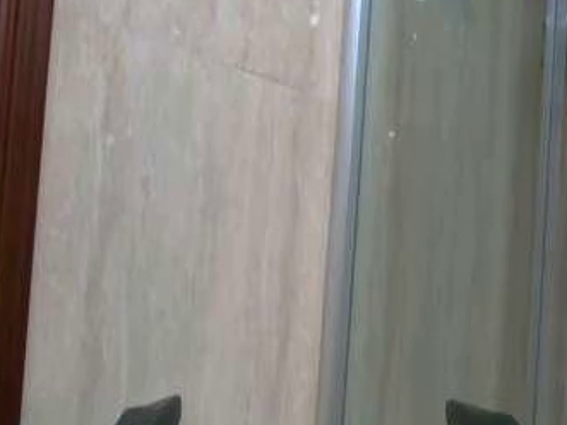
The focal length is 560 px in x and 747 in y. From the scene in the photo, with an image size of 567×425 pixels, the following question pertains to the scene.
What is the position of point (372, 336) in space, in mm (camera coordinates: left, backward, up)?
(-153, -951, -159)

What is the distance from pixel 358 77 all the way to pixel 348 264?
0.848 ft

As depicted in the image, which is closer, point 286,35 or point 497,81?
point 497,81

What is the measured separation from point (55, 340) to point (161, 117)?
283 millimetres

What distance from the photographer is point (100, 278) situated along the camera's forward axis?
78.6 cm

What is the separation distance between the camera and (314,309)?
0.997 meters

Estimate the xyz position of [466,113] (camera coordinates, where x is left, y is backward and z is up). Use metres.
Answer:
(-0.279, -0.846, 0.113)

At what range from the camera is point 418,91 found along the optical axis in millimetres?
934

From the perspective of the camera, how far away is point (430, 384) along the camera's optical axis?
842mm

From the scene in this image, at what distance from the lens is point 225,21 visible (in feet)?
2.961

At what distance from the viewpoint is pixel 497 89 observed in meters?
0.805

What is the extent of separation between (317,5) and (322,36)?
0.137 ft

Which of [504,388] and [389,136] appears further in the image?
[389,136]

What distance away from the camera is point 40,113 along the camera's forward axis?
2.380ft

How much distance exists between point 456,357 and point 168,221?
17.86 inches

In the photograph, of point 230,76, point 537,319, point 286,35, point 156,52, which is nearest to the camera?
point 537,319

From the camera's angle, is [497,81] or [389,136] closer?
[497,81]

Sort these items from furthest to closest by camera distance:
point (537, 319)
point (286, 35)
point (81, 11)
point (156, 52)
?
point (286, 35)
point (156, 52)
point (81, 11)
point (537, 319)

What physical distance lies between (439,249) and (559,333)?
20.5 centimetres

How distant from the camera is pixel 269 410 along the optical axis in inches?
37.25

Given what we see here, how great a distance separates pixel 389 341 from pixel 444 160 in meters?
0.240

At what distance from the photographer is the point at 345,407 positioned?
3.184 feet

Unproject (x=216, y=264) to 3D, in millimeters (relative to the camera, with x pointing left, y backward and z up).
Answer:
(106, -889, -62)
